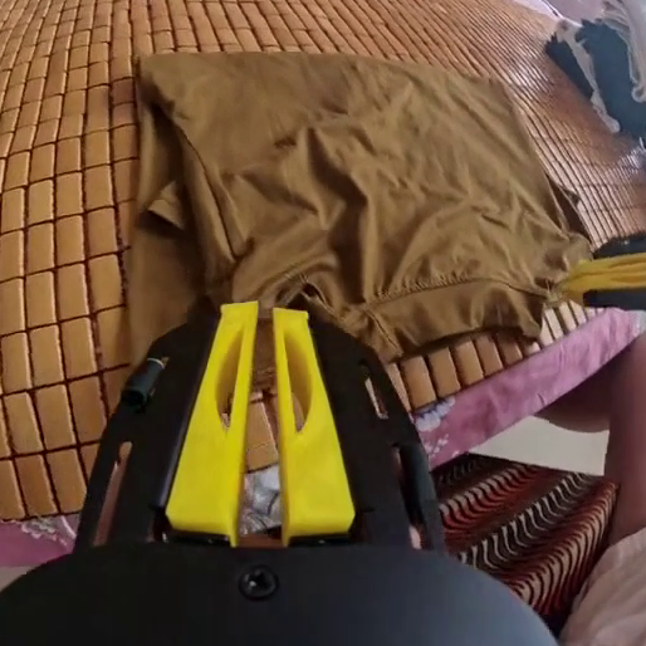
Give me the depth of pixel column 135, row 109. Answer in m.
0.249m
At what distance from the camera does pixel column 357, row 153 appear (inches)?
11.1in
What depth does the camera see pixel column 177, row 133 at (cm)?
23.5cm
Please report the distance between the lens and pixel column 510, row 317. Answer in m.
0.278m
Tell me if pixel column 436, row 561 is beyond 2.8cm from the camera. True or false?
true
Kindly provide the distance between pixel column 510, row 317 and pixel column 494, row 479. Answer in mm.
261mm
